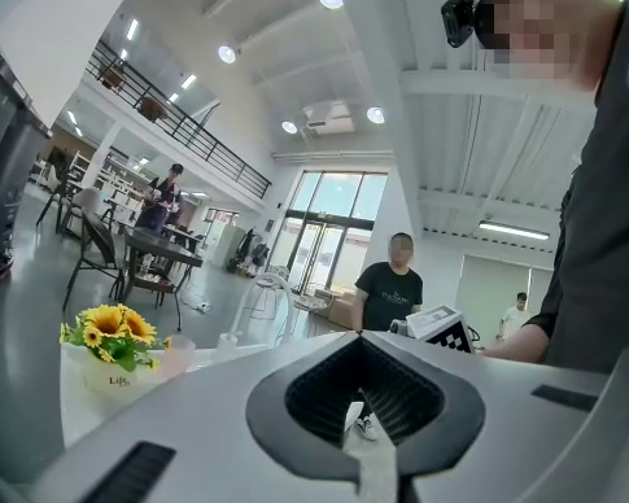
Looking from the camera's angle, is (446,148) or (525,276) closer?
(446,148)

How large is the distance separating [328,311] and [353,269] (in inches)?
68.96

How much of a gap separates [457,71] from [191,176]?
6.696m

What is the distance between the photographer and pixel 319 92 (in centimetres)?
456.9

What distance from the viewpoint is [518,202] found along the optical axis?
181.8 cm

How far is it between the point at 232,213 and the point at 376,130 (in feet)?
18.674

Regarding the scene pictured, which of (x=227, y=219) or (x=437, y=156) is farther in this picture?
(x=227, y=219)

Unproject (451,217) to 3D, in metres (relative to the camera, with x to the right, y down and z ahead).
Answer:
(2.589, -0.629, 3.097)

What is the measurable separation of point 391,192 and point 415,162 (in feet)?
10.172

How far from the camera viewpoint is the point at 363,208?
560.1cm

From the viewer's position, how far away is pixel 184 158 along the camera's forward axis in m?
4.770

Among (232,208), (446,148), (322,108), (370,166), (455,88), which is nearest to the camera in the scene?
(455,88)

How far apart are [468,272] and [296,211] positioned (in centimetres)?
541.5

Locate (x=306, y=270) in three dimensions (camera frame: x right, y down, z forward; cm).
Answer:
(-24.1, 57.2, 602.9)

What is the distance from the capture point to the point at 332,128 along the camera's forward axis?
5.582m

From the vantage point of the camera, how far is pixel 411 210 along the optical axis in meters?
3.007

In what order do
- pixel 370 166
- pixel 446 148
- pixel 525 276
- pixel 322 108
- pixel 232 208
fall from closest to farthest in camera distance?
pixel 446 148
pixel 525 276
pixel 322 108
pixel 370 166
pixel 232 208

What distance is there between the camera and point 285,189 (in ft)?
22.101

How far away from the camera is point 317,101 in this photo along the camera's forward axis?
4953 mm

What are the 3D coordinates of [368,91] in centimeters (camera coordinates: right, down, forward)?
(121.7, -408.4, 391.2)

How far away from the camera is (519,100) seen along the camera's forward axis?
0.748 meters

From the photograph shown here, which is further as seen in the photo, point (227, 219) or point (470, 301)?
point (227, 219)

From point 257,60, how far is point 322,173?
407.7 centimetres
